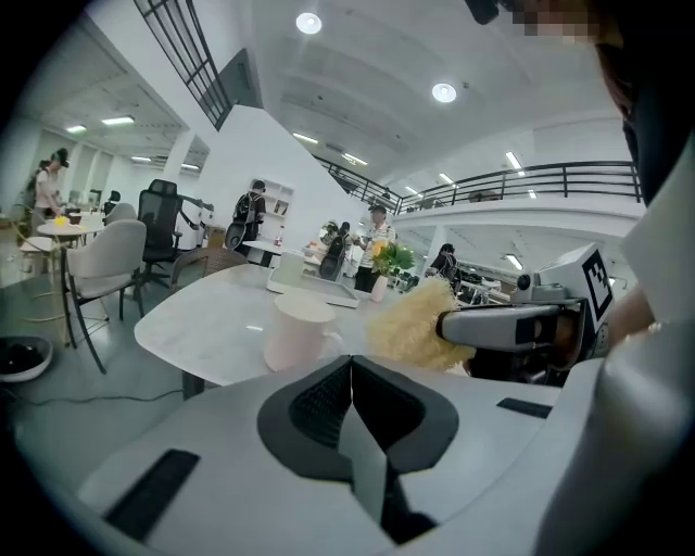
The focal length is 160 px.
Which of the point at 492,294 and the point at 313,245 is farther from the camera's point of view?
the point at 313,245

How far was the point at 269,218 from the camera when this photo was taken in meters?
3.097

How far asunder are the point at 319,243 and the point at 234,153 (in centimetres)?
273.6

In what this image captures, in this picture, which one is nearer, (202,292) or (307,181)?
(202,292)

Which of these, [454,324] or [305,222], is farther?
[305,222]

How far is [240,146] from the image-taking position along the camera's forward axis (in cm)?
253.1

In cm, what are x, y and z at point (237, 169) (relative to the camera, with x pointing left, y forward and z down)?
(228.4, 263.3, -217.8)

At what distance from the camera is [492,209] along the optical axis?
2437 mm

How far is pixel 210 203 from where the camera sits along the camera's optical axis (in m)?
2.550

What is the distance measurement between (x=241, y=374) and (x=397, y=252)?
63.9 centimetres

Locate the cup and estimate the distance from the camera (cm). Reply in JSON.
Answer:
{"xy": [298, 335], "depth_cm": 19.1}

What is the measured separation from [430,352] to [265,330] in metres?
0.268

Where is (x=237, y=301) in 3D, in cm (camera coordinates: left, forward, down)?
(25.2, 32.8, 5.8)

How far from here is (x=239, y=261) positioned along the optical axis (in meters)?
1.071

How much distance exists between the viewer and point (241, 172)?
2.677 metres

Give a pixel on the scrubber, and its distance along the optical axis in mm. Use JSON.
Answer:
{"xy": [415, 323], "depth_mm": 125}

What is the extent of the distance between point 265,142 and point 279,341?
423.6 centimetres

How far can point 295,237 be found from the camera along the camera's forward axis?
3386 mm

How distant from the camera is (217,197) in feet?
8.506
